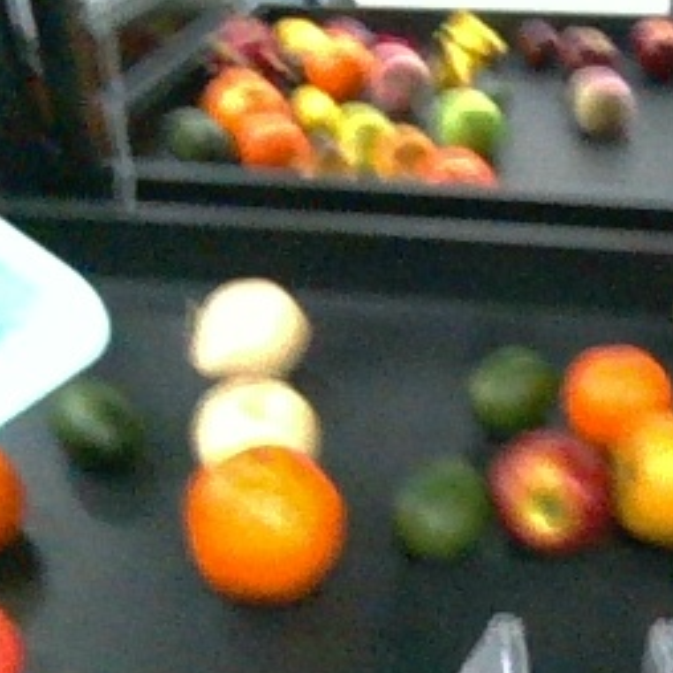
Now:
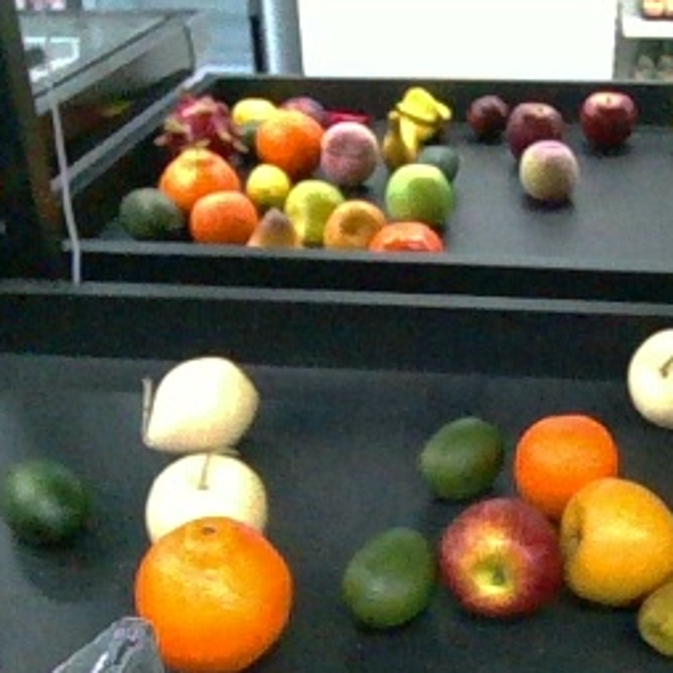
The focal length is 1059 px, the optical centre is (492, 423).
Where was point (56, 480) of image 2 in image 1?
[107, 401]
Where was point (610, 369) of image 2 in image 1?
[664, 305]
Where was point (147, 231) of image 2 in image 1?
[195, 154]
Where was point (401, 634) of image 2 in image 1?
[453, 567]
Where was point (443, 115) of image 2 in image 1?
[497, 47]
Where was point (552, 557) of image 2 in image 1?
[605, 495]
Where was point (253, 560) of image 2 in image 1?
[308, 490]
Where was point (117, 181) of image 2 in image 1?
[167, 105]
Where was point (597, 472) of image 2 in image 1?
[651, 410]
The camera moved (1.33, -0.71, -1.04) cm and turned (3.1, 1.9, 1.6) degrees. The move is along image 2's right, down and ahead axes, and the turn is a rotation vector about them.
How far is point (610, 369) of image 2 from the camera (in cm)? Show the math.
In image 1: (664, 305)
Lens distortion: small
Without the rotation = (664, 305) rotated by (-3.1, -1.9, -1.6) degrees = (625, 359)
Shift in x = 625 - 610 = 15 px
Pixels from centre = 625 - 492 = 133 px
Depth = (focal length * move right - pixels from centre * move ahead) / shift = (1059 * 1.33 - 133 * (-1.04)) / 15 = (1408.47 - (-138.32)) / 15 = 1546.79 / 15 = 103.1 cm
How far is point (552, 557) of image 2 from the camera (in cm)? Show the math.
In image 1: (605, 495)
Lens distortion: small
Without the rotation = (605, 495) rotated by (-3.1, -1.9, -1.6) degrees = (573, 550)
Shift in x = 573 - 552 = 21 px
Pixels from centre = 573 - 492 = 81 px
Depth = (focal length * move right - pixels from centre * move ahead) / shift = (1059 * 1.33 - 81 * (-1.04)) / 21 = (1408.47 - (-84.24)) / 21 = 1492.71 / 21 = 71.1 cm
